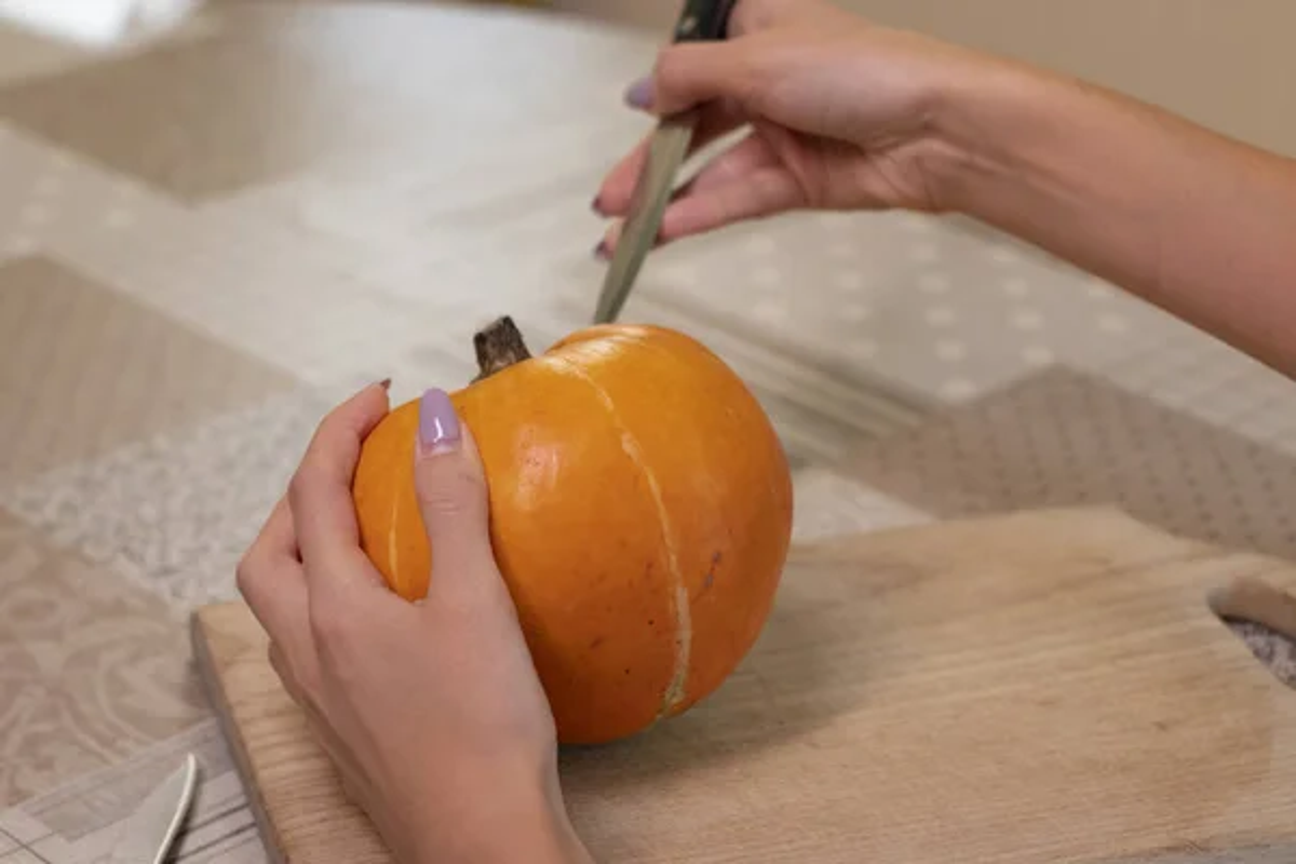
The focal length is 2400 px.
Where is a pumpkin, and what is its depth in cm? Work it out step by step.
Location: (608, 517)
Edges: (478, 335), (741, 655)
Apparent span = √((741 − 478)² + (655 − 335)²) = 414 px
True span ≈ 14.5 cm
Depth = focal length × true span / apparent span = 2400 × 14.5 / 414 = 84.1 cm
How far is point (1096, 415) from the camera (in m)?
1.199
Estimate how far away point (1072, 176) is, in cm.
107.5
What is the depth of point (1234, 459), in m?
1.158
